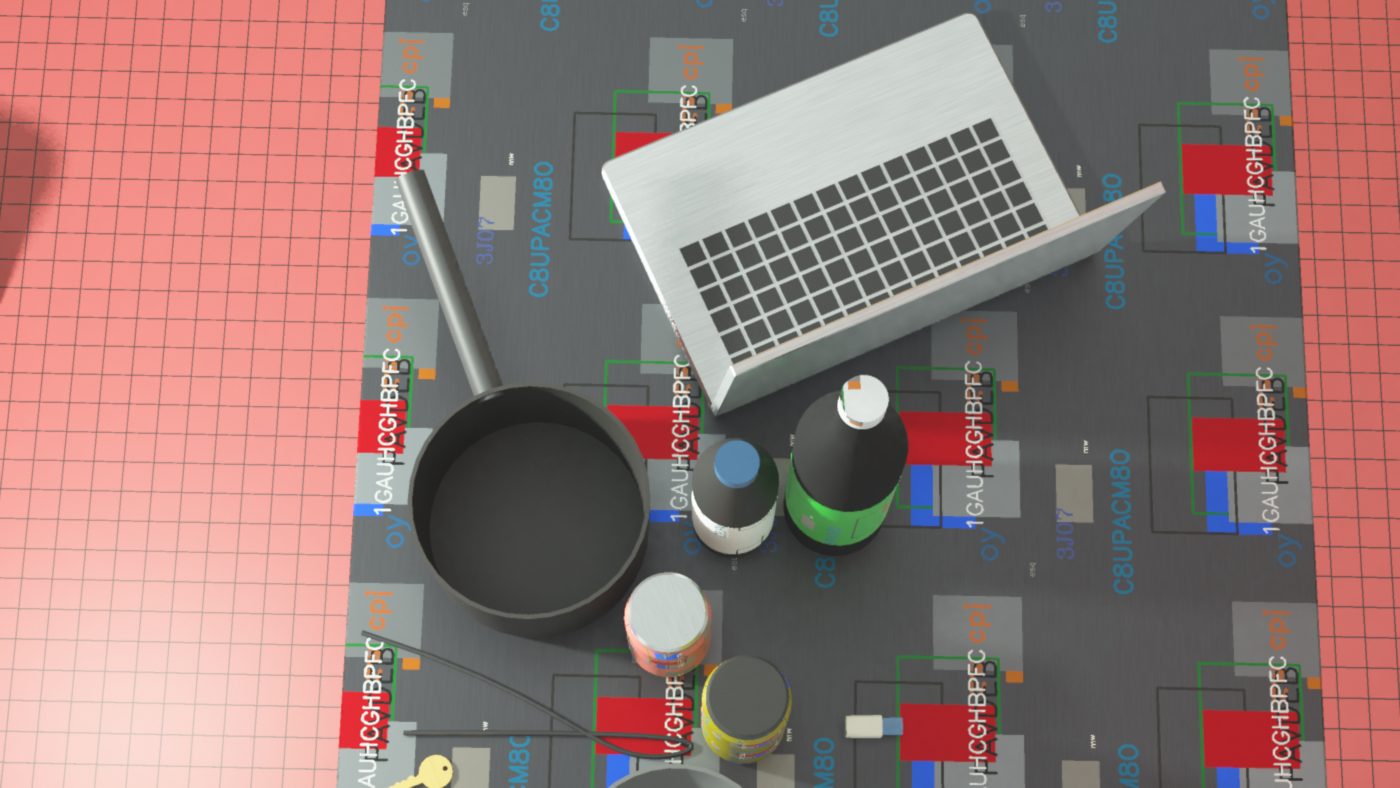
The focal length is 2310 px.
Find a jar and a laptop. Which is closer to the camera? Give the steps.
Jar: at (745, 709), depth: about 153.5 cm
Laptop: at (851, 212), depth: about 176.1 cm
Comparison: 153.5 < 176.1
Closer: jar
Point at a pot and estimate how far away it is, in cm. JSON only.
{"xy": [520, 479], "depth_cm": 171.2}
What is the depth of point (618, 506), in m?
1.707
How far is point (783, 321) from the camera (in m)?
1.737
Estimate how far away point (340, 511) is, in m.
2.605
